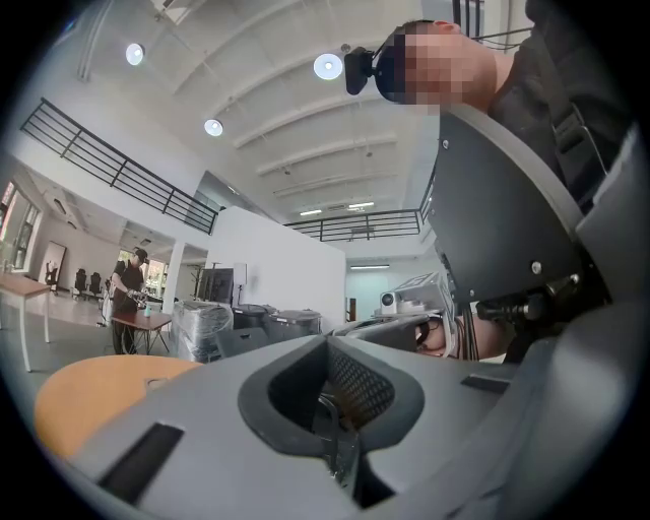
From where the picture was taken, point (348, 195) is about 26.6 ft away.
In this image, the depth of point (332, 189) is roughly 25.3 ft.
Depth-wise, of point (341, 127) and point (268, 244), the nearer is point (268, 244).
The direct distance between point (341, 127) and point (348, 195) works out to 12.5 ft.
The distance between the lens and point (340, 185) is 24.2 ft.
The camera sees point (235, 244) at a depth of 13.8 ft.
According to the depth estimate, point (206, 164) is 14.3 ft from the camera.
